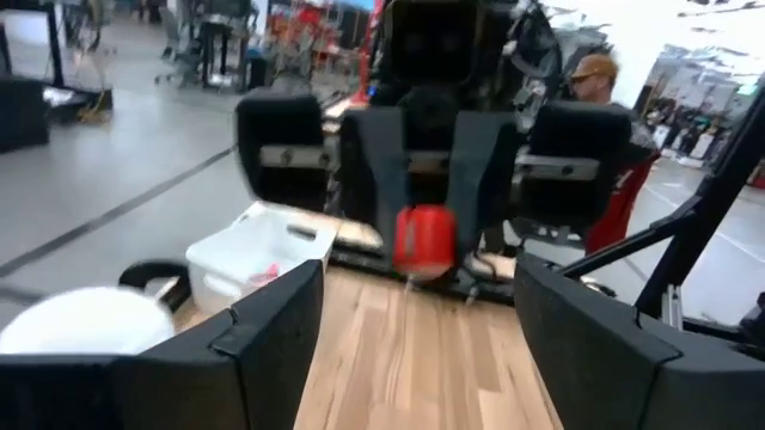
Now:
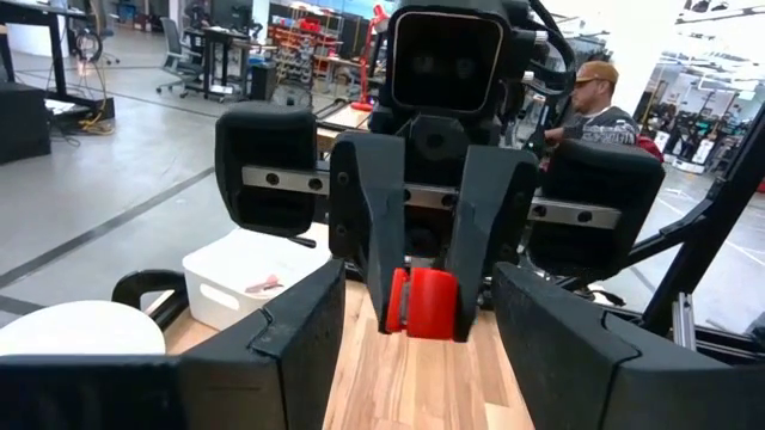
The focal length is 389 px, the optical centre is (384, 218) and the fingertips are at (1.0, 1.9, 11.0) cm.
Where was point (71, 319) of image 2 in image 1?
[76, 308]
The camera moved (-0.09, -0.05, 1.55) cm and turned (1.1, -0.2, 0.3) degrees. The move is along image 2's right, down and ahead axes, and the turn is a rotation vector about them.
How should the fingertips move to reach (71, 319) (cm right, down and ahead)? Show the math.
Same point in image 1: (76, 308)
Lens distortion: small
Corrected for the turn = (76, 308) rotated by (-1.1, 0.2, -0.3) degrees = (77, 317)
Parallax in x = 77 - 71 = 6 px, too small to triangulate
Depth ≈ 24.3 cm
Right of the camera ≈ -19.9 cm
Down from the camera ≈ 6.4 cm
Offset = (right, down, depth) - fingertips = (-19.9, 6.4, 24.3) - (1.0, 1.9, 11.0) = (-20.9, 4.5, 13.3) cm
Between the fingers? no
